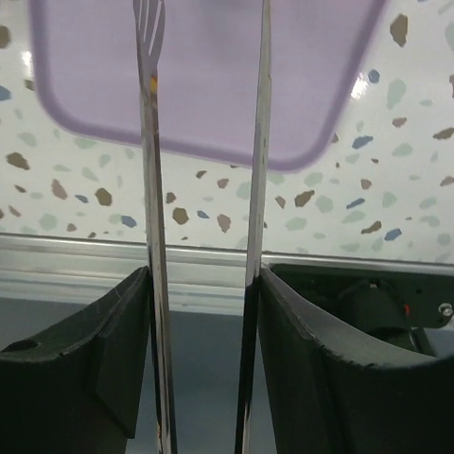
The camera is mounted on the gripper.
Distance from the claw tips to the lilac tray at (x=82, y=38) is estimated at two hundred two millimetres.
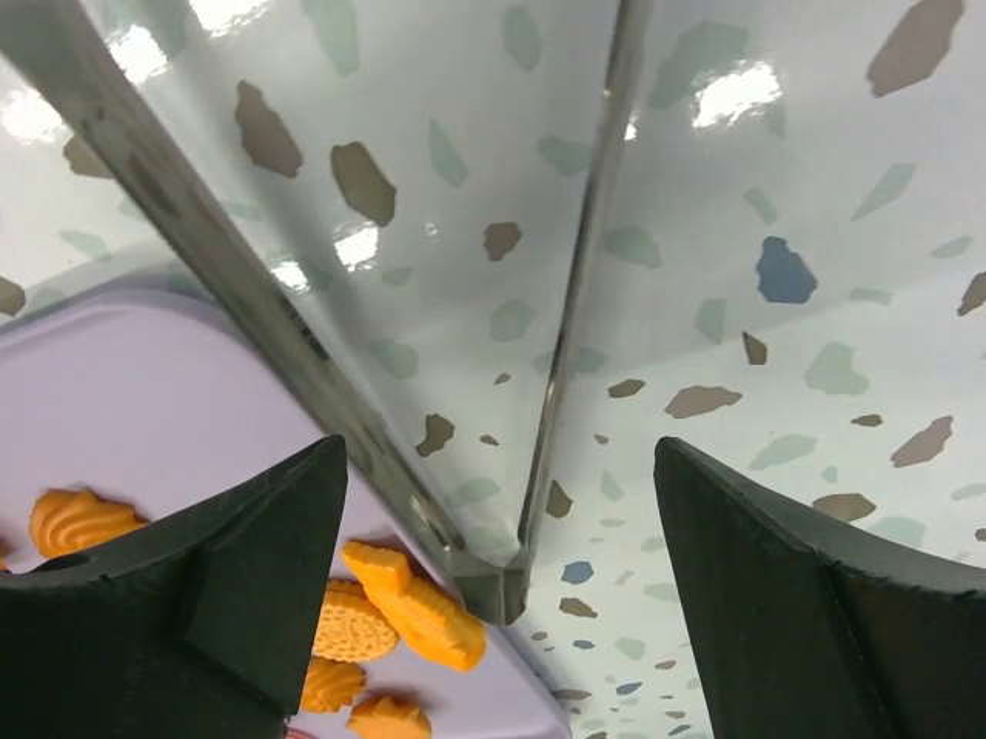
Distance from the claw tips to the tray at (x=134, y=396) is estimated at one hundred thirteen millimetres.
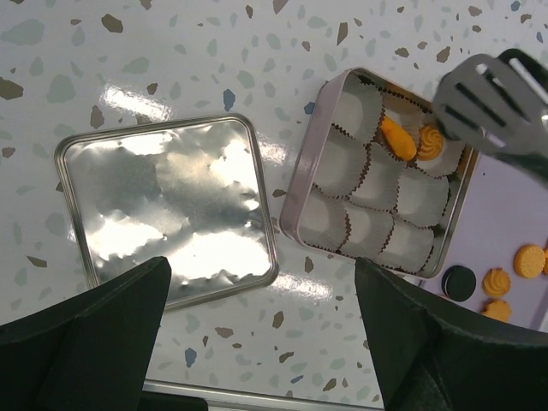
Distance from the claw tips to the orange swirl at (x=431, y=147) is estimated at three hundred nineteen millimetres.
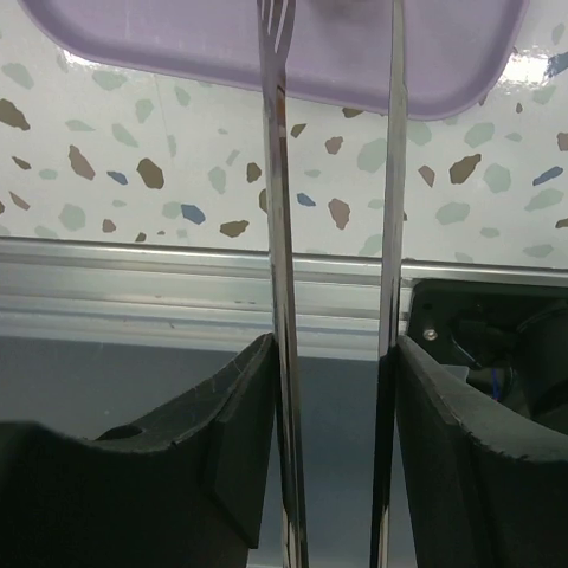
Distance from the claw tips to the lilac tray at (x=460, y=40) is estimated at one hundred fifty-seven millimetres.
